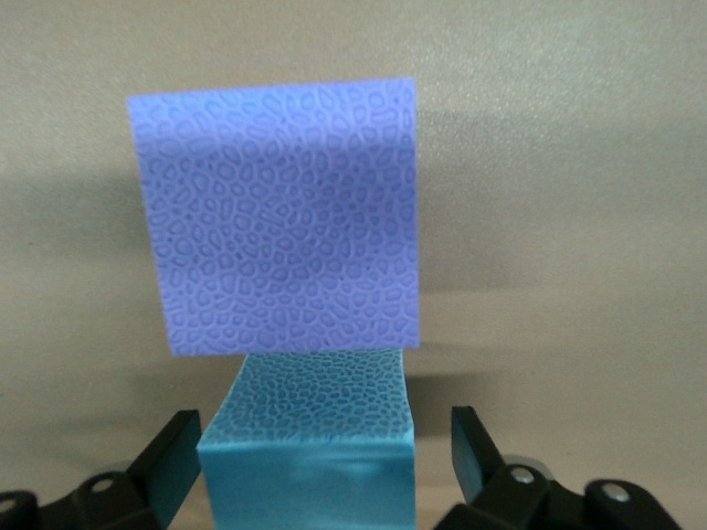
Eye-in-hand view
(1) camera to the purple block at (276, 221) distance pls
Give it in mm. Number only.
Solution: 96
(2) How far from the camera would you say the blue block at (309, 443) is in mm? Number only.
Solution: 111
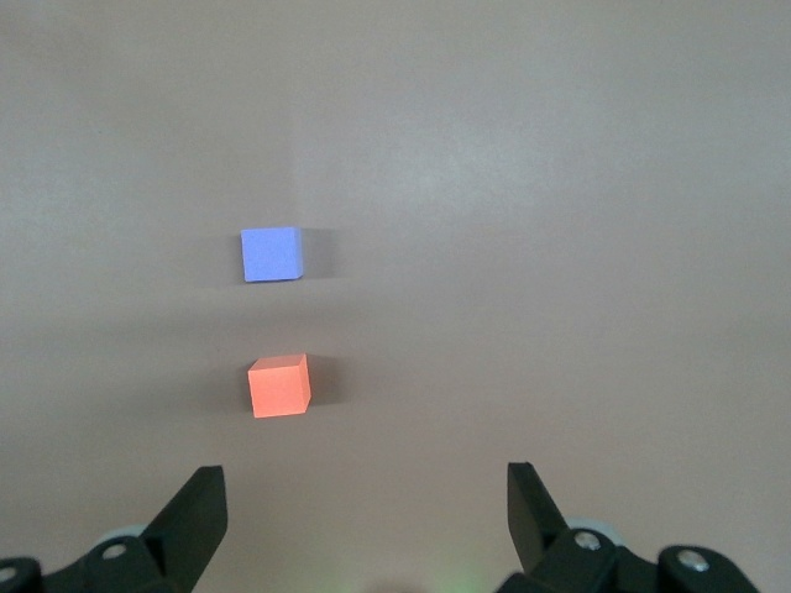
(3) camera to the orange block at (278, 386) distance pls
Give it in mm. Number only.
Solution: 579
(4) How far from the camera would you say the purple block at (271, 255) is in mm? Number only.
Solution: 555
